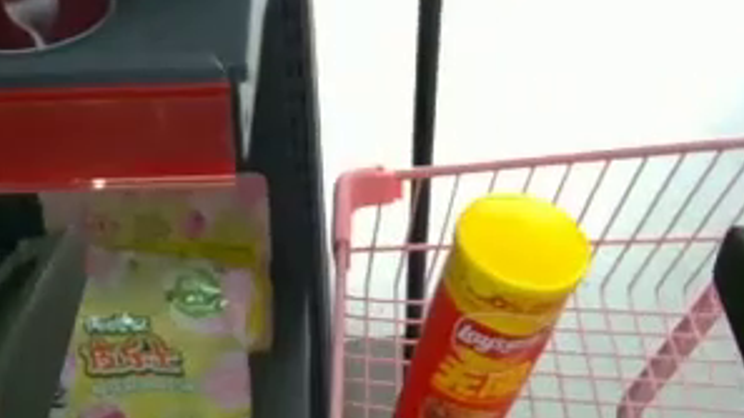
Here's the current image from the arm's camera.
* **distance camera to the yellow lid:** 40.9 cm
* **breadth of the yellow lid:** 6.6 cm
